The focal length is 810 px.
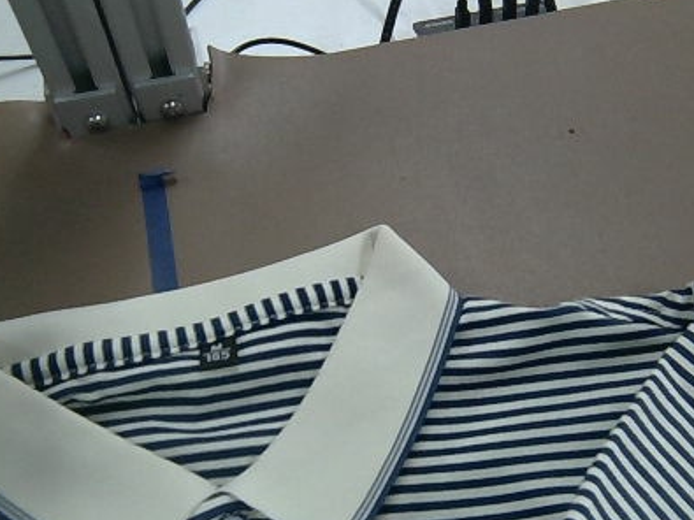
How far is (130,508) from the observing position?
0.858ft

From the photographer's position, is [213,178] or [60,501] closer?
[60,501]

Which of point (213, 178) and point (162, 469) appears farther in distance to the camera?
point (213, 178)

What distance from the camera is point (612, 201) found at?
342 millimetres

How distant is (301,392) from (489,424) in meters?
0.07

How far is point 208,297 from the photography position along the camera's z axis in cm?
31.4

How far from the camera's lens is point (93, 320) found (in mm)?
301

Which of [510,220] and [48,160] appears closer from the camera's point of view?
[510,220]

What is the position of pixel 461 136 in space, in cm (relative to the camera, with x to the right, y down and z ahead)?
(5.1, -5.5, 36.6)

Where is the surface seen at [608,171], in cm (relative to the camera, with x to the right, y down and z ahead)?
(11.3, -3.8, 35.1)

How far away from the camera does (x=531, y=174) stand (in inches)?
13.84

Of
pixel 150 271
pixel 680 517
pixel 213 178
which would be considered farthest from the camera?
pixel 213 178

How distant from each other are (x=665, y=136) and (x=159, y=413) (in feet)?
0.81

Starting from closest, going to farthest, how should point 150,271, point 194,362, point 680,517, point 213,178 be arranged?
point 680,517, point 194,362, point 150,271, point 213,178

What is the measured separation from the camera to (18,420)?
0.27m

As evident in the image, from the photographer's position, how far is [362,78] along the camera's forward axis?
1.274ft

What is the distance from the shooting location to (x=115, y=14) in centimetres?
32.4

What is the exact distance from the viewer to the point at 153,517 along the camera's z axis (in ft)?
0.85

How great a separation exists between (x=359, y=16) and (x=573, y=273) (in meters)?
0.32

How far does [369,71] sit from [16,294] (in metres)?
0.19

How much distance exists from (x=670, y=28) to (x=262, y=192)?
0.22m

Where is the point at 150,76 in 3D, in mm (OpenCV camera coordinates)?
(-83, -77, 351)

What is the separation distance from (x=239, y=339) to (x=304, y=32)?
0.33 meters
